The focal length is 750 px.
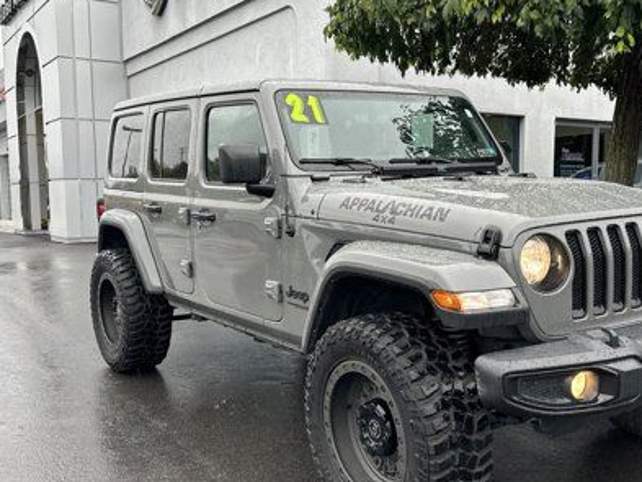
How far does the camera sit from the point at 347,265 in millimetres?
3169

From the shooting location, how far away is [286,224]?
385 cm

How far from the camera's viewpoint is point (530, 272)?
2.85 meters

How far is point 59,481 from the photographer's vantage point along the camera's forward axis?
12.8ft

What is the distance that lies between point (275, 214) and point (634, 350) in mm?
1925

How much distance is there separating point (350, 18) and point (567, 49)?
7.66ft

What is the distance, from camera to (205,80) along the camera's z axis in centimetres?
1490

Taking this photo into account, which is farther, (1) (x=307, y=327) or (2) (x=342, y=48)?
(2) (x=342, y=48)

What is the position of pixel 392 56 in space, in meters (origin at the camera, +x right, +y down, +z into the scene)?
(0.70, -1.78, 7.31)

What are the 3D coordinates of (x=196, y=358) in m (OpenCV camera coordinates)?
(-1.03, 0.98, 6.35)

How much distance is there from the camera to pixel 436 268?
2.78m

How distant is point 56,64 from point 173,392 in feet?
49.5

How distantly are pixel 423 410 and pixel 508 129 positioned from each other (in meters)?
10.6

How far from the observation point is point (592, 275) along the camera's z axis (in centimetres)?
292

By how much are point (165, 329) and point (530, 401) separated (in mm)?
3570

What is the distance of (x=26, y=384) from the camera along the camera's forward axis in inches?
227

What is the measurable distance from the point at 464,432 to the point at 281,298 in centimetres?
146

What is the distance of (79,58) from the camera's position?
18.7 meters

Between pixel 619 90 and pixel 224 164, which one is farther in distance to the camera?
pixel 619 90

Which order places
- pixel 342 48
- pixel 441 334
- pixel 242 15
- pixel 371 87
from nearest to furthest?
pixel 441 334 < pixel 371 87 < pixel 342 48 < pixel 242 15

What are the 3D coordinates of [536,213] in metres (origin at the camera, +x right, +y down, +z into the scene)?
(0.85, -0.11, 2.93)

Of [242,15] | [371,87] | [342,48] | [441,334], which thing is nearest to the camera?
[441,334]
